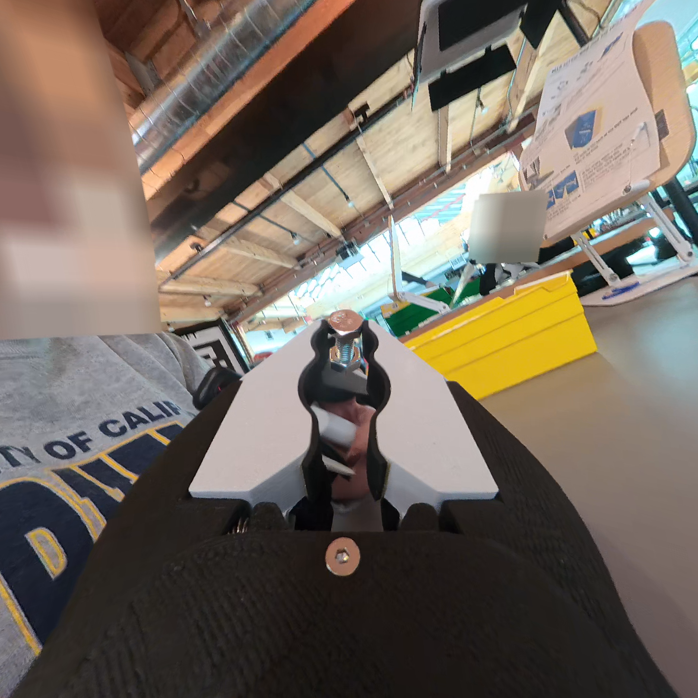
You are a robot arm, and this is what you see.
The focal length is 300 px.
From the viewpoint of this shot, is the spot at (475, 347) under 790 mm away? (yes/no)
Yes
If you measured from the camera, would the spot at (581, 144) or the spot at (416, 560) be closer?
The spot at (416, 560)
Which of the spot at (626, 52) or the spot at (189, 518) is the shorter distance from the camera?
The spot at (189, 518)
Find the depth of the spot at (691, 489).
~145 mm
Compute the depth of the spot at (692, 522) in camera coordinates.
~131 mm
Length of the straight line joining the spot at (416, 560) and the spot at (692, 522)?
~164 mm
